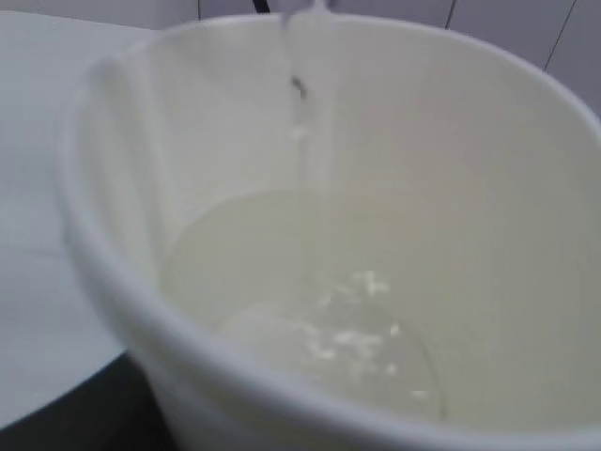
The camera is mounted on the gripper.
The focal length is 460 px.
From this vantage point, how far off is the spot at pixel (12, 403)? Tell me briefly.
=> The depth of the spot at pixel (12, 403) is 23.3 cm.
How far do you reckon the spot at pixel (56, 322) is from the spot at pixel (65, 292)? Answer in a sentence.
=> The vector from the spot at pixel (56, 322) to the spot at pixel (65, 292) has a length of 2.3 cm.
Let me know the depth of the spot at pixel (56, 322). Answer in a sentence.
=> The spot at pixel (56, 322) lies at roughly 27.3 cm from the camera.
